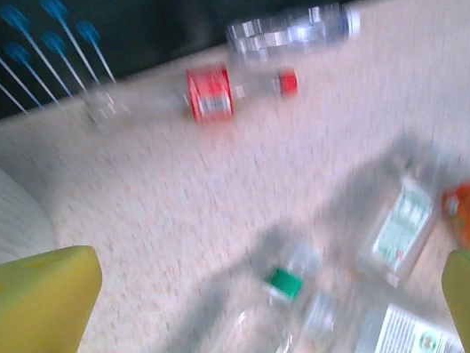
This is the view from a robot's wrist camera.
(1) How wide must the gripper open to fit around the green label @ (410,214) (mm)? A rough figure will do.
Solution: 31
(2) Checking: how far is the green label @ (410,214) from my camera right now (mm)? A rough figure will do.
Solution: 317
